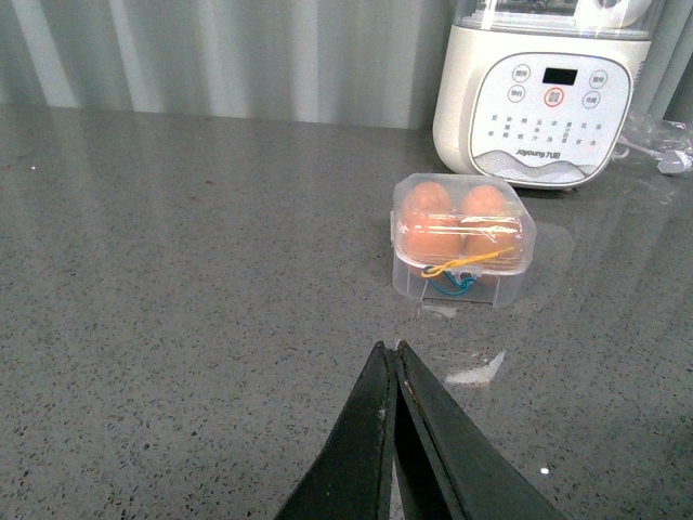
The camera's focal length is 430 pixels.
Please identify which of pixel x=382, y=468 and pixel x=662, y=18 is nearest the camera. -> pixel x=382, y=468
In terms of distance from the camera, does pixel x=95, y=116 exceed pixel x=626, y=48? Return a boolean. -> true
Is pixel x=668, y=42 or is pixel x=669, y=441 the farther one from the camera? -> pixel x=668, y=42
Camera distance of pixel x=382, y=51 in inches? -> 26.6
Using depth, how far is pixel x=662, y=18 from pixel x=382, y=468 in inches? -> 31.1
